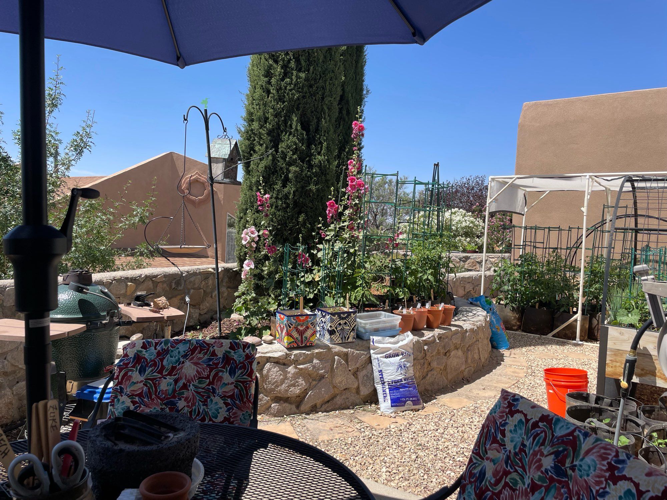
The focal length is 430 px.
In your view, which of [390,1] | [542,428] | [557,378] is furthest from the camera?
[557,378]

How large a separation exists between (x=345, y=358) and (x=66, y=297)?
1.88m

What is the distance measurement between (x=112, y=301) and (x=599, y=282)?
19.7 ft

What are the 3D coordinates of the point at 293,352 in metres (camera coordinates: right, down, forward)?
(-0.28, 0.73, 3.04)

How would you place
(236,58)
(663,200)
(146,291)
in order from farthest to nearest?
(663,200), (146,291), (236,58)

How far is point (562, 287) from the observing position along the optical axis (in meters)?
5.93

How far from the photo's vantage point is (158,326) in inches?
153

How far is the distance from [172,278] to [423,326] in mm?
2583

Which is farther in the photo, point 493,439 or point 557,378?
point 557,378

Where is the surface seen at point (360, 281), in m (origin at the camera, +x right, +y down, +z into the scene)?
(0.24, 0.28, 3.86)

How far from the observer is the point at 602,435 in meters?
2.16

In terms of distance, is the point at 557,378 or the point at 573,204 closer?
the point at 557,378

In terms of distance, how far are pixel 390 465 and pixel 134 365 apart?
158cm

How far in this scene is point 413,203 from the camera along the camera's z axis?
4012 millimetres

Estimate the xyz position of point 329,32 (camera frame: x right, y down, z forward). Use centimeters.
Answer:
(-2, -81, 158)

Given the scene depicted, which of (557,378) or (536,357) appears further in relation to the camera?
(536,357)

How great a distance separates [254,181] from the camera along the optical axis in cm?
467

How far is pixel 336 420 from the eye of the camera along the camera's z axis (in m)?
3.02

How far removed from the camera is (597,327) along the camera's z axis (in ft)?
18.7

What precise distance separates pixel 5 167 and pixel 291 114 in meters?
2.74

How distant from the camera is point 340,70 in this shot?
187 inches

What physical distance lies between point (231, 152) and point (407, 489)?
3277 mm

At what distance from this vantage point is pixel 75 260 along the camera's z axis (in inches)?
170
